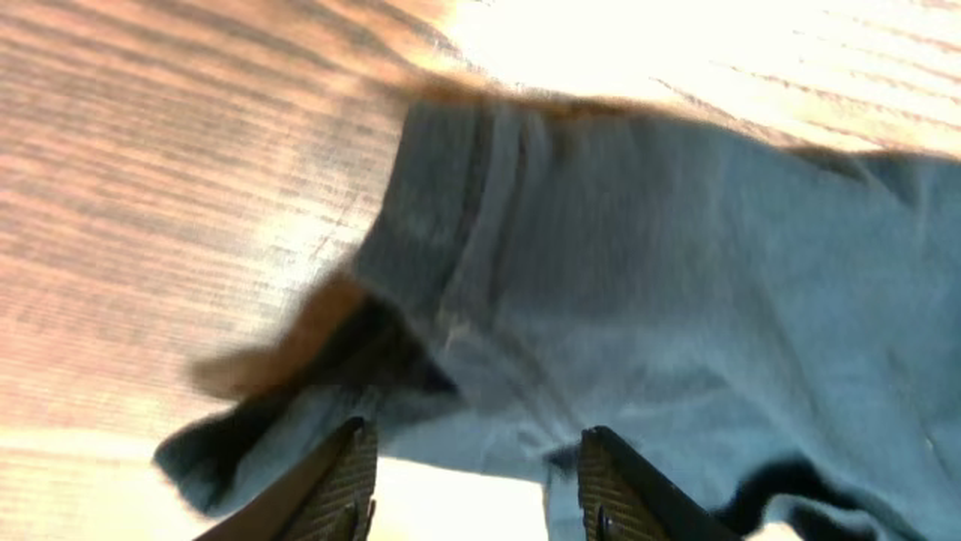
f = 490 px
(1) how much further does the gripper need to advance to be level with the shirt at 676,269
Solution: That'd be 5.2 cm.
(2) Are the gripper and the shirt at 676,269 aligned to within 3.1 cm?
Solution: no
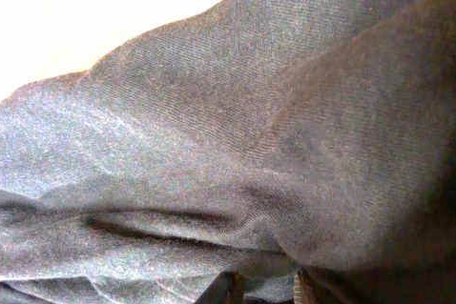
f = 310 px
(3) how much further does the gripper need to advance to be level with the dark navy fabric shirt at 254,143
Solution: That'd be 0.7 cm.
